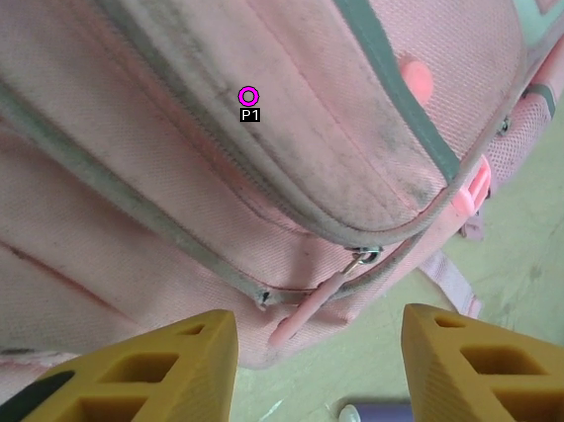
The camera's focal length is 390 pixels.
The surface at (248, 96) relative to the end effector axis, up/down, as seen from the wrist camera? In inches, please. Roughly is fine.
up: 2 inches
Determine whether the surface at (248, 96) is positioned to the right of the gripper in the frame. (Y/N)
N
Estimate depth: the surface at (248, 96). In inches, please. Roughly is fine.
3 inches
